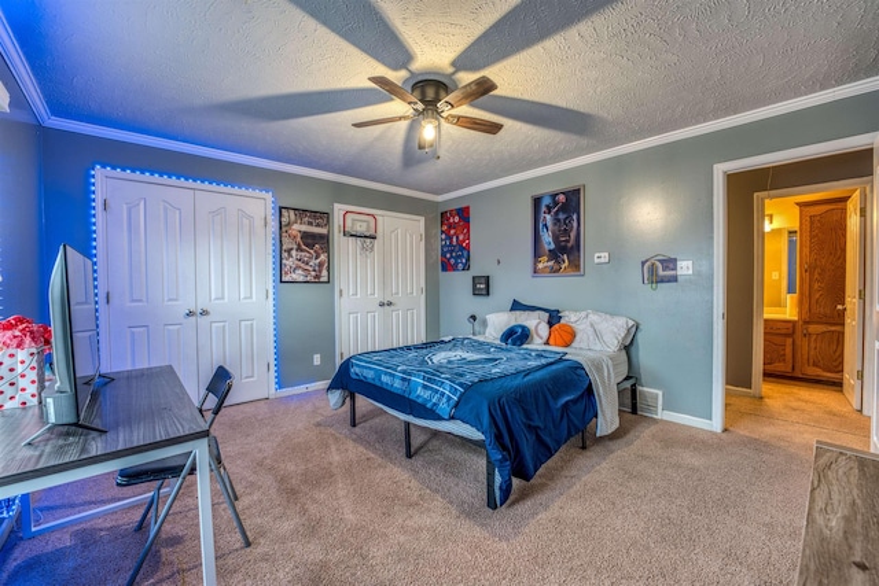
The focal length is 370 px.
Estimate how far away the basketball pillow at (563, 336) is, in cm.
361.9
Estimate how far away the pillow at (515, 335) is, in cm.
374.0
